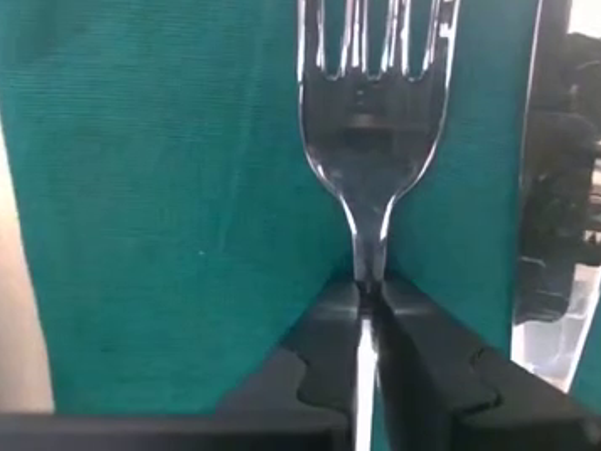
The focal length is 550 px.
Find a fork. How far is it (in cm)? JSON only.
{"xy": [371, 113], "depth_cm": 9.8}
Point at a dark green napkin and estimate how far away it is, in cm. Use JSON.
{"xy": [184, 228], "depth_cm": 10.5}
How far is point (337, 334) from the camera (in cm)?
7.4
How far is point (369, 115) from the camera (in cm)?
9.8
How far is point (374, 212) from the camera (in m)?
0.103
